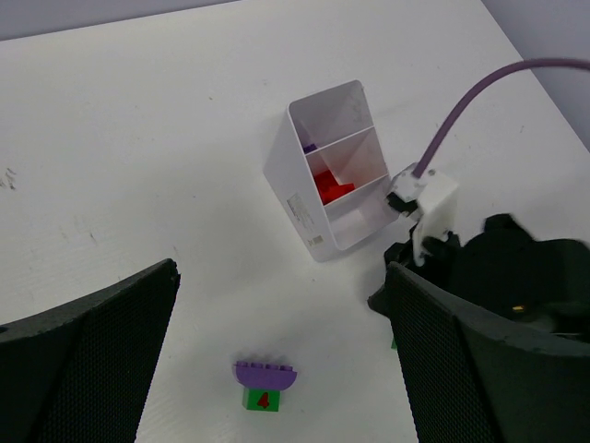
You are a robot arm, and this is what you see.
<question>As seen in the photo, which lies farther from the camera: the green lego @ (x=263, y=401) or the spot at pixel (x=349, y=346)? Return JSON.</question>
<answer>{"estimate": "spot at pixel (x=349, y=346)"}</answer>
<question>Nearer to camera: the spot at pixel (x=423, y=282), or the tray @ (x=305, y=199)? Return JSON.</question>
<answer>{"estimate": "spot at pixel (x=423, y=282)"}</answer>
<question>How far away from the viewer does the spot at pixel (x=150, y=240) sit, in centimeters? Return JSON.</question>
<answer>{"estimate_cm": 39.6}</answer>
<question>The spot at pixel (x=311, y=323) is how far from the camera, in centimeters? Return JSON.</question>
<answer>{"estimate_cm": 41.8}</answer>
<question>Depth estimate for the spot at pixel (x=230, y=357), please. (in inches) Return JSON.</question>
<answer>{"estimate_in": 15.1}</answer>
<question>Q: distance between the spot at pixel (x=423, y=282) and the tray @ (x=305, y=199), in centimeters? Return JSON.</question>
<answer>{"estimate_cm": 27.5}</answer>
